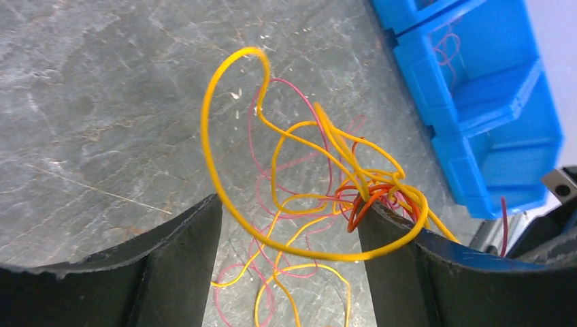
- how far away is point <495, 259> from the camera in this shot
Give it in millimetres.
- 72 millimetres
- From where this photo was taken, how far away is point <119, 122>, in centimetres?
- 21.2 centimetres
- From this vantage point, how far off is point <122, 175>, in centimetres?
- 20.9 centimetres
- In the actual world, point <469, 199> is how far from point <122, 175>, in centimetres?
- 46.9 centimetres
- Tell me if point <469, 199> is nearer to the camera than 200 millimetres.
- no
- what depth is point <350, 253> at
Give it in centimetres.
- 33.5 centimetres
